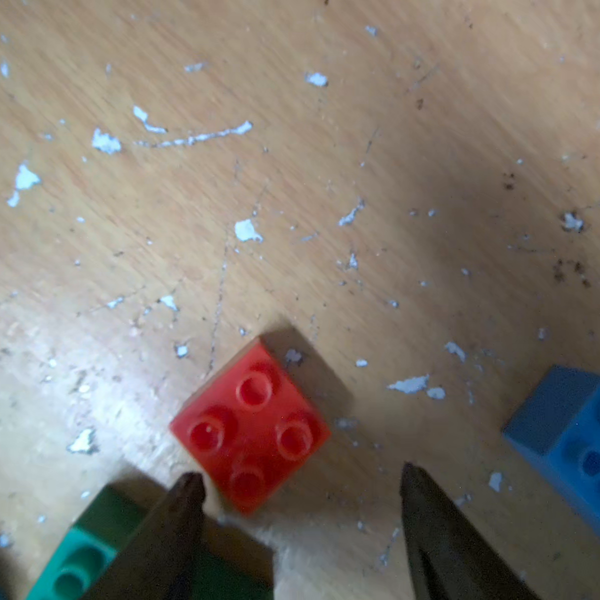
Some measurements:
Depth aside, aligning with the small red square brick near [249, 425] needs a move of 1cm left and 2cm up.
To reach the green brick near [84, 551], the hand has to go left.
